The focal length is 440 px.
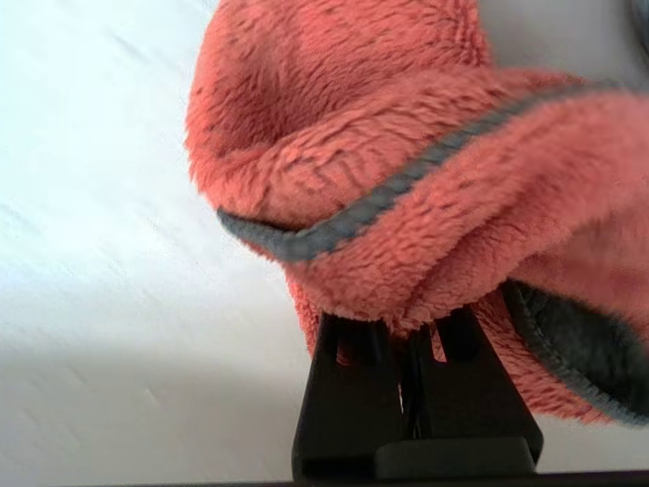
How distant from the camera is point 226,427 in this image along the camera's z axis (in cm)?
18.6

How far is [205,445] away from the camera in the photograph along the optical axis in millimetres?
190

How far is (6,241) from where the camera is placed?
0.171m

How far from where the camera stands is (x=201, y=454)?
0.191m

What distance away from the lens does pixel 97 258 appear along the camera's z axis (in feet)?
0.556

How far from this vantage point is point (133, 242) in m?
0.165

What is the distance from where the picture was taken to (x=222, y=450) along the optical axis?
0.622 feet
